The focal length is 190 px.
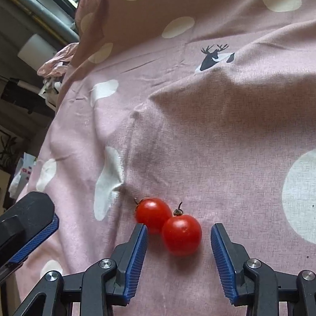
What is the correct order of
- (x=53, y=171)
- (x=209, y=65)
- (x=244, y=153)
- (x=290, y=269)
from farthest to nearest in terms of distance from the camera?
(x=53, y=171) > (x=209, y=65) > (x=244, y=153) > (x=290, y=269)

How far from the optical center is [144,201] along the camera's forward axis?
0.456 ft

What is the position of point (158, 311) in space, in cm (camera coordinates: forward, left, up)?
(11.3, 0.3, -12.0)

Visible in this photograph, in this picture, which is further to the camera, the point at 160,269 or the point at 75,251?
the point at 75,251

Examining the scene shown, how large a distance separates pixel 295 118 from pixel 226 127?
0.191 ft

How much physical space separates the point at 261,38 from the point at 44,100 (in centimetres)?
128.6

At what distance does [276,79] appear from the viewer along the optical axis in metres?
0.117

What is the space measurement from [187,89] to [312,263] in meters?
0.168

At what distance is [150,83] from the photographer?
246mm

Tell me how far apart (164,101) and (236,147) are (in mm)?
80

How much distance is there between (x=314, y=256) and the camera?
0.253 ft

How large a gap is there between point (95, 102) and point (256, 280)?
29.6 centimetres

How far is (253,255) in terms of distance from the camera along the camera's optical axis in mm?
101

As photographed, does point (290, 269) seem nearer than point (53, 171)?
Yes

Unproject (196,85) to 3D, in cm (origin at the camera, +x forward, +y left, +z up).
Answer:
(15.4, -3.2, 6.4)

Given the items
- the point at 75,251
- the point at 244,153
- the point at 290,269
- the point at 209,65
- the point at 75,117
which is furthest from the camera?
the point at 75,117

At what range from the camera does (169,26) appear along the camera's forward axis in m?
0.312

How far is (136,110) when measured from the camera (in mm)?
174

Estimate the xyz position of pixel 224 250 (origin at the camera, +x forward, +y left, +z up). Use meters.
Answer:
(0.081, -0.032, -0.045)

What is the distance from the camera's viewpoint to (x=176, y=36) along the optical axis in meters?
0.284

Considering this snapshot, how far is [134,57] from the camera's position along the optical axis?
318 millimetres

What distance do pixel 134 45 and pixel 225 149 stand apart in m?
0.329

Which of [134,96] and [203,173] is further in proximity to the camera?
[134,96]
